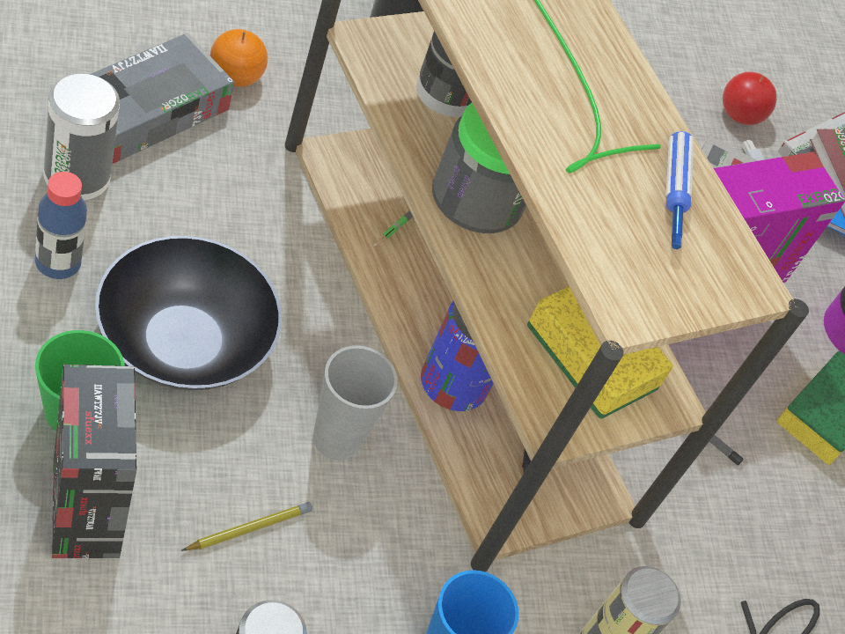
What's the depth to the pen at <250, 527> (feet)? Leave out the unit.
4

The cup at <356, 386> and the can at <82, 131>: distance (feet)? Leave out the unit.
1

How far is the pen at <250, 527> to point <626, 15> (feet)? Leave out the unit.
3

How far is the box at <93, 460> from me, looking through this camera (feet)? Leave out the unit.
4

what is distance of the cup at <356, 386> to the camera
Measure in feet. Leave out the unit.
5

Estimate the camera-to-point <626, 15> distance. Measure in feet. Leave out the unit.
6

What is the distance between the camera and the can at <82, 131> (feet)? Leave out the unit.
5

